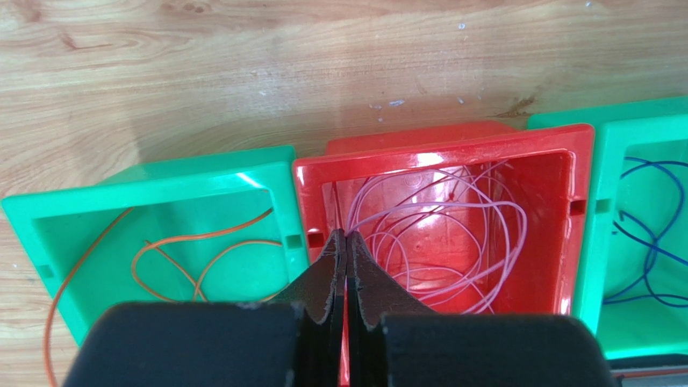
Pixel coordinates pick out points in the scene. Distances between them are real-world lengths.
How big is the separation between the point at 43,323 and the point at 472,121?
1.114ft

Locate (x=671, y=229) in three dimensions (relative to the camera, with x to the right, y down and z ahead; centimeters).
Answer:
(21.8, 2.2, 23.3)

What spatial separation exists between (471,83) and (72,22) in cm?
22.5

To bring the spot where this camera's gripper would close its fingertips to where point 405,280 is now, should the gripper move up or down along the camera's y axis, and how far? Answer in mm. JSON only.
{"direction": "down", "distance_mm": 40}

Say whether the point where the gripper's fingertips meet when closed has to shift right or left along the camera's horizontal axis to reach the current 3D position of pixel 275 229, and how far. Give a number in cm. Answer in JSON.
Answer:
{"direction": "left", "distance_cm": 4.8}

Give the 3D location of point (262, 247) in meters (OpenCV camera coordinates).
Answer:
(-0.060, 0.035, 0.239)

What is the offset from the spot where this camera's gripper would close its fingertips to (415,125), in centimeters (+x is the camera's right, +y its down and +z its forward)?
(4.1, -6.2, 6.3)

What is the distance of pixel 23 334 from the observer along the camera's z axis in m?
0.26

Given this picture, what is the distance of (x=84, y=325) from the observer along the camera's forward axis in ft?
0.54

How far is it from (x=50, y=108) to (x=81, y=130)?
0.065 ft

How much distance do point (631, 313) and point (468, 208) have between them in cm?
14.3

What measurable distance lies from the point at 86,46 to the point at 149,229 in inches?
4.36

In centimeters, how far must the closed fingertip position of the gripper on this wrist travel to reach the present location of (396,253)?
9.6

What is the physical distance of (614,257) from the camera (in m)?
0.24

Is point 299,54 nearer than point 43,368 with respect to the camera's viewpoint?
Yes

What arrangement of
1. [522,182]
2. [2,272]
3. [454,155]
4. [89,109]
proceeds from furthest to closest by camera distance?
[2,272]
[89,109]
[522,182]
[454,155]

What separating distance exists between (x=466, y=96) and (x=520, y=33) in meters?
0.04

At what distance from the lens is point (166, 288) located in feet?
0.76

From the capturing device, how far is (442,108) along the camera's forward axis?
8.20 inches

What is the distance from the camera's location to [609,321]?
0.24 meters

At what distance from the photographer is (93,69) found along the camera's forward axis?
0.648 feet

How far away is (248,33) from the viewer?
0.19 metres

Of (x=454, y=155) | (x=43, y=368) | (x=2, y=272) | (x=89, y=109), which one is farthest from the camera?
(x=43, y=368)

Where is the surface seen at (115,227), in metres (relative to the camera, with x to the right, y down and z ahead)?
(-0.128, 0.017, 0.190)

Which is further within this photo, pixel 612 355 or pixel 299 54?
pixel 612 355

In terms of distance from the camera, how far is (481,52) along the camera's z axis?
198mm
